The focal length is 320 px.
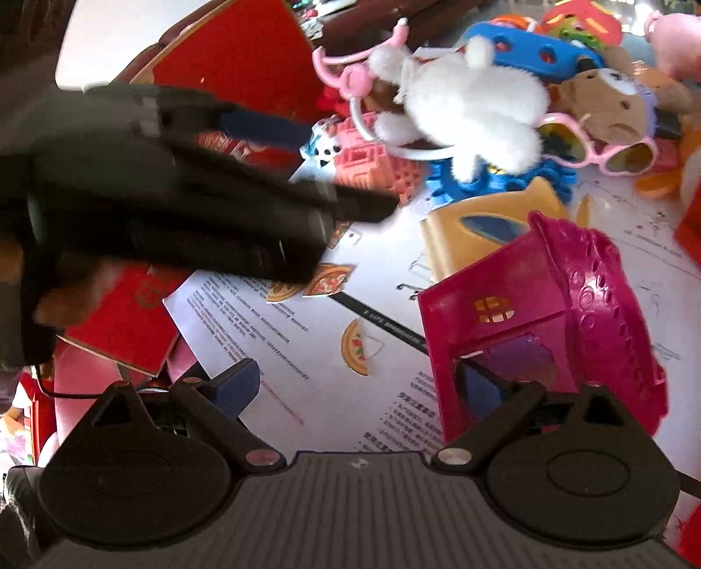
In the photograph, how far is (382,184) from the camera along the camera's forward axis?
0.812ft

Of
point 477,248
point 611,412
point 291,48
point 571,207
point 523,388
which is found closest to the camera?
point 611,412

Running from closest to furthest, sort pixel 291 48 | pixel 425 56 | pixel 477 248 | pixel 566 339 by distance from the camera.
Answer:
pixel 566 339
pixel 477 248
pixel 291 48
pixel 425 56

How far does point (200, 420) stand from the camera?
0.215ft

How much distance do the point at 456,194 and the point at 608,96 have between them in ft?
0.461

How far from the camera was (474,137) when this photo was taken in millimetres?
206

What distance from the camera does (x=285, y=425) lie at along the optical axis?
19.8 cm

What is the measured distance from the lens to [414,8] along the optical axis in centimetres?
114.0

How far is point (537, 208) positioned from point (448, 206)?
0.051 meters

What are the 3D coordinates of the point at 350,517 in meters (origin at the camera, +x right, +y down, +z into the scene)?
(-0.001, 0.036, 0.042)

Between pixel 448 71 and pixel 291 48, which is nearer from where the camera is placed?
pixel 448 71

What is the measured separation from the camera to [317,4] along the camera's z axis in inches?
46.43

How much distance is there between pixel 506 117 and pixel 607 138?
0.071m

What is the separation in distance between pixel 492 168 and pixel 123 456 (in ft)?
0.874

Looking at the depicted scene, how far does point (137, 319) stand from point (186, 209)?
1.171ft

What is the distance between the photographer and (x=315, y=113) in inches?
16.52

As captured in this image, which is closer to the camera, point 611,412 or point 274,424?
point 611,412

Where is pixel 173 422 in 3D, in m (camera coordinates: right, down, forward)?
(-0.051, 0.038, 0.073)

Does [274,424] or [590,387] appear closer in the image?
[590,387]

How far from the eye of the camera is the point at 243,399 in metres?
0.108

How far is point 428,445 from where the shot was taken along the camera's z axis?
161 millimetres

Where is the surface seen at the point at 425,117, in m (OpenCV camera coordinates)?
(0.051, -0.131, 0.229)

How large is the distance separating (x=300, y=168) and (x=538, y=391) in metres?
0.359
